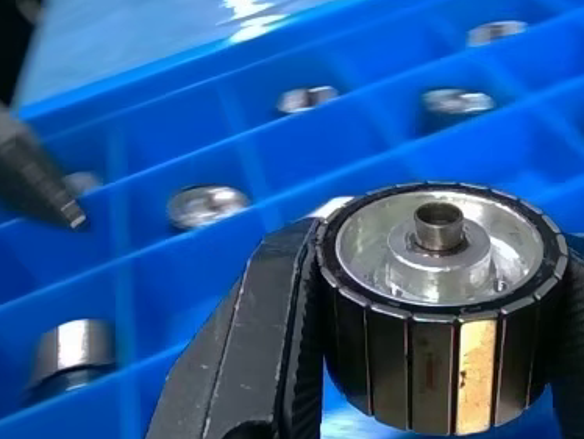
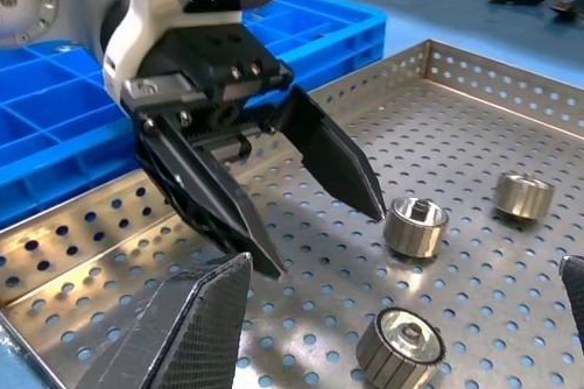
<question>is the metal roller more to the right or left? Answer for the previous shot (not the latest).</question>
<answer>Right.</answer>
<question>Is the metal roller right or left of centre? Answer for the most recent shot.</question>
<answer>Right.</answer>
